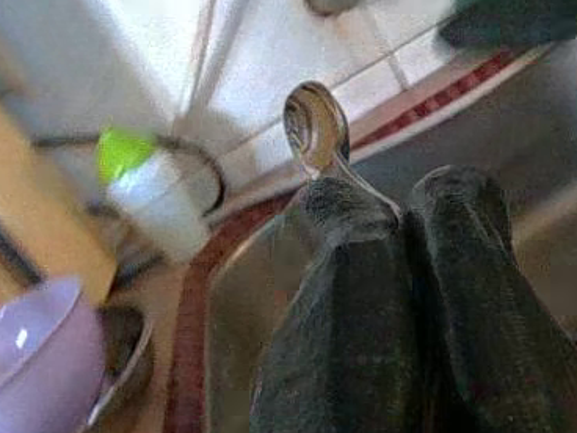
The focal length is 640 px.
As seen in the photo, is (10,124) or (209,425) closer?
(209,425)

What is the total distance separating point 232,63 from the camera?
0.554m

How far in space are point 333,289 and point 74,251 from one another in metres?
0.419

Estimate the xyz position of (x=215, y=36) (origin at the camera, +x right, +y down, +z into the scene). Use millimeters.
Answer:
(-62, -154, 546)

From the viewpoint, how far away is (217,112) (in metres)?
0.564

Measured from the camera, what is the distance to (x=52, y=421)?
0.305m

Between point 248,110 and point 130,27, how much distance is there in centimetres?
11.9

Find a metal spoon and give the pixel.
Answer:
(314, 127)

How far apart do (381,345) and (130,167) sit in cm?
42.6

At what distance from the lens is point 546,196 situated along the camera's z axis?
51.6 cm

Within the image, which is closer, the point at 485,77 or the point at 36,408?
the point at 36,408

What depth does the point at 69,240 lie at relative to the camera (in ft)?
1.505

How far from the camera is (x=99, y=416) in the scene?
296mm

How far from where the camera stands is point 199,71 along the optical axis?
0.549 metres

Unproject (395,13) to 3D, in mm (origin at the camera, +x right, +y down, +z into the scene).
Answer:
(97, -184, 557)

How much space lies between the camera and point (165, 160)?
19.05 inches

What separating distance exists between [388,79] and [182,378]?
0.342 meters

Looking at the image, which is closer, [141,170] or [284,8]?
[141,170]
